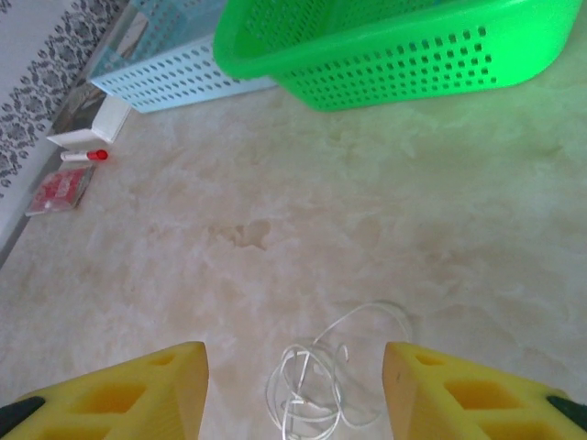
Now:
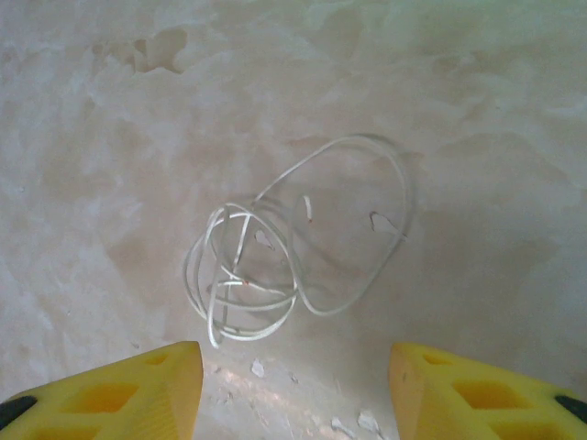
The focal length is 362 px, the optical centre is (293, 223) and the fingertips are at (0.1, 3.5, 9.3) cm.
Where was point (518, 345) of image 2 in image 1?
out of view
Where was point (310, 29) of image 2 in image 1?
[348, 228]
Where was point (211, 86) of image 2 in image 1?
[285, 260]
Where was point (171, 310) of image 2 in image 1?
[254, 420]
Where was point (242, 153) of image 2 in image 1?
[305, 308]
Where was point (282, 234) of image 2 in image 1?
[330, 368]
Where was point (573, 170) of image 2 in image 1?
[517, 334]
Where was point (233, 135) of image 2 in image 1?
[299, 295]
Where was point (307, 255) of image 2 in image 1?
[346, 384]
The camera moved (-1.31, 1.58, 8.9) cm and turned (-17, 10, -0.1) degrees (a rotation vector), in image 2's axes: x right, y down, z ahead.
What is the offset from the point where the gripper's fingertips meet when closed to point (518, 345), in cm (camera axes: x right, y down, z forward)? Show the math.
Match in image 1: out of view, so can't triangulate
Estimated depth ≈ 11.6 cm
Right of the camera = (x − centre x) × depth / focal length = (518 − 293) × 11.6 / 362 = 7.2 cm
Down from the camera = (y − centre y) × depth / focal length = (345 − 223) × 11.6 / 362 = 3.9 cm
Offset = (right, down, depth) − fingertips = (7.2, 3.9, 11.6) − (0.1, 3.5, 9.3) = (7.1, 0.4, 2.3) cm
Would closing now pinch that exact spot? no
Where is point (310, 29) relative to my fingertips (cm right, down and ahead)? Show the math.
Match in image 1: (348, 228)
Lens distortion: small
Without the rotation = (348, 228) rotated by (17, -10, 0.1) degrees = (285, 118)
Parallax in y = 118 − 29 = 89 px
Pixels from centre = 118 − 223 = -105 px
Depth = (focal length × move down − pixels from centre × move ahead) / parallax = (362 × 1.58 − (-105) × 8.9) / 89 = (571.96 − (-934.5)) / 89 = 1506.46 / 89 = 16.9 cm
Right of the camera = (x − centre x) × depth / focal length = (310 − 293) × 16.9 / 362 = 0.8 cm
Down from the camera = (y − centre y) × depth / focal length = (29 − 223) × 16.9 / 362 = -9.1 cm
Offset = (right, down, depth) − fingertips = (0.8, -9.1, 16.9) − (0.1, 3.5, 9.3) = (0.7, -12.6, 7.6) cm
Would closing now pinch that exact spot? no
